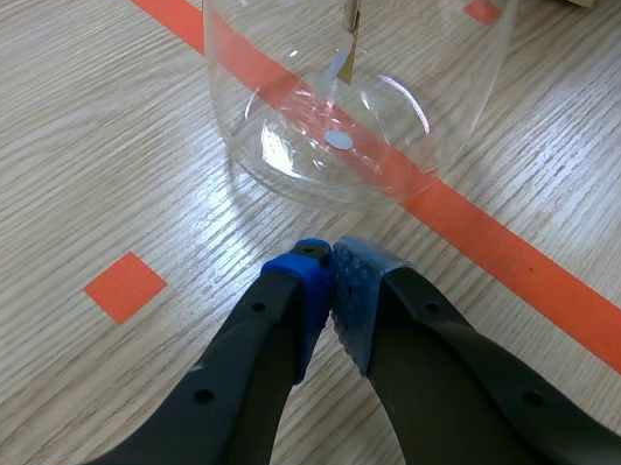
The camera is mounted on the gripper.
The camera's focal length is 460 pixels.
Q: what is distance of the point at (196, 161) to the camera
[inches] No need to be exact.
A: 7 in
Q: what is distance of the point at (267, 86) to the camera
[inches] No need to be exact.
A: 8 in
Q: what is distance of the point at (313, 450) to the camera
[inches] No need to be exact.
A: 5 in
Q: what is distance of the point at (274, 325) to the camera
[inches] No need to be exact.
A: 4 in
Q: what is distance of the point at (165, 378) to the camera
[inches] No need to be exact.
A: 5 in
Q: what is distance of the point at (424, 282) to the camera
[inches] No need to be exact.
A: 5 in
